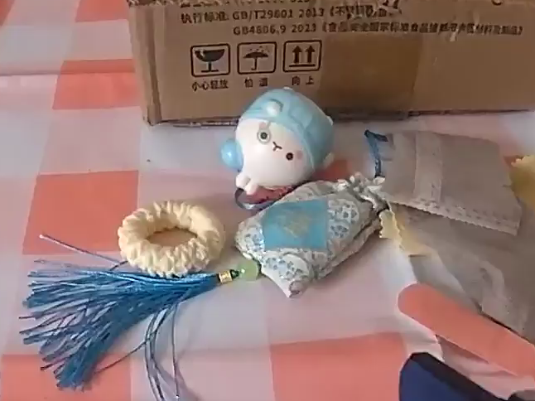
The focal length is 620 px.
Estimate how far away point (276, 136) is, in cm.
28.4
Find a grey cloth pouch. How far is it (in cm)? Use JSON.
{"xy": [517, 277], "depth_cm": 24.2}
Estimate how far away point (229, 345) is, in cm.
24.8
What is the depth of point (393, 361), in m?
0.237
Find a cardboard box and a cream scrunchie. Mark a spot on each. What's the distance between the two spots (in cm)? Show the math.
Cardboard box: at (373, 0), depth ≈ 29.3 cm
Cream scrunchie: at (195, 254), depth ≈ 26.8 cm
Offset in the image plane ≈ 15.6 cm
Depth offset = 29.3 - 26.8 = 2.5 cm
Total distance = sqrt(offset in the image plane^2 + depth offset^2) = sqrt(15.6^2 + 2.5^2) = 15.8 cm
